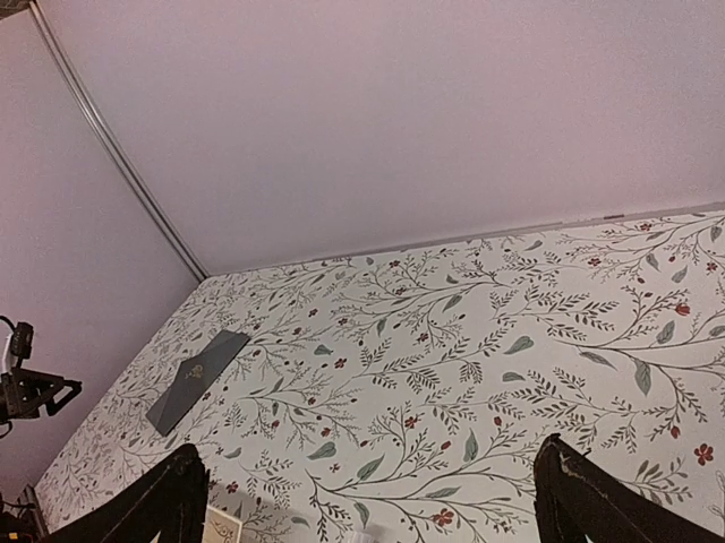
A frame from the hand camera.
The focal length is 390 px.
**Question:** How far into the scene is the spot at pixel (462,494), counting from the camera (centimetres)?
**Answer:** roughly 26.6 cm

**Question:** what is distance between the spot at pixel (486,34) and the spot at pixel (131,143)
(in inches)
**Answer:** roughly 32.3 in

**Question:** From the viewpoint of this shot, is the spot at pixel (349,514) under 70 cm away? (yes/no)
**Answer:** yes

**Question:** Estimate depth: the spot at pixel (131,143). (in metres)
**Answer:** roughly 0.793 m

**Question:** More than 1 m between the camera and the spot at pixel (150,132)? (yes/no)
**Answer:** no

